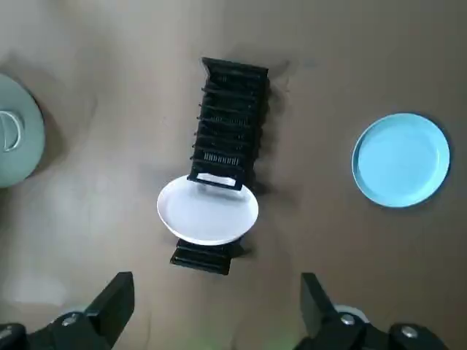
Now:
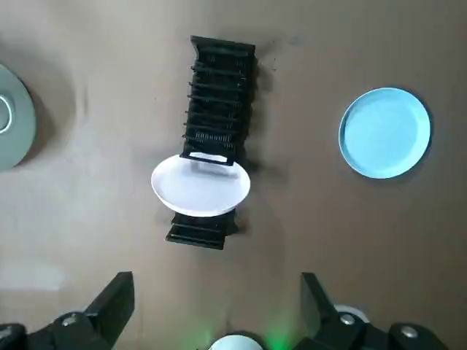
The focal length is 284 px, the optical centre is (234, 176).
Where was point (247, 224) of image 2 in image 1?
[254, 247]
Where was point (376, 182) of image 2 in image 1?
[391, 211]
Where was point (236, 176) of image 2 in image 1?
[244, 200]
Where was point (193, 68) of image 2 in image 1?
[203, 89]
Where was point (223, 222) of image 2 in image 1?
[229, 246]
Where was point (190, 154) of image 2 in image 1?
[198, 176]
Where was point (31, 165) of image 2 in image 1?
[38, 180]
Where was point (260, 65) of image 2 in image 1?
[273, 87]
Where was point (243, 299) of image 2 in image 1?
[247, 324]
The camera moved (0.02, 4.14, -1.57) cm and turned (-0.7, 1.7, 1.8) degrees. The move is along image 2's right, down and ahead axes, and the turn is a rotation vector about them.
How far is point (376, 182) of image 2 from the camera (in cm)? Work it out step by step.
Match in image 1: (391, 211)
Lens distortion: small
Without the rotation = (391, 211) rotated by (0.7, -1.7, -1.8) degrees = (381, 202)
Disparity in y = 202 - 182 = 20 px
Pixels from centre = 202 - 176 = 26 px
Depth = (focal length * move down - pixels from centre * move ahead) / disparity = (284 * 4.14 - 26 * (-1.57)) / 20 = (1175.76 - (-40.82)) / 20 = 1216.58 / 20 = 60.8 cm
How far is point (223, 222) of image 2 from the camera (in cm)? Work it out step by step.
Match in image 1: (229, 246)
Lens distortion: small
Without the rotation = (229, 246) rotated by (0.7, -1.7, -1.8) degrees = (223, 243)
Disparity in y = 243 - 222 = 21 px
Pixels from centre = 243 - 176 = 67 px
Depth = (focal length * move down - pixels from centre * move ahead) / disparity = (284 * 4.14 - 67 * (-1.57)) / 21 = (1175.76 - (-105.19)) / 21 = 1280.95 / 21 = 61.0 cm
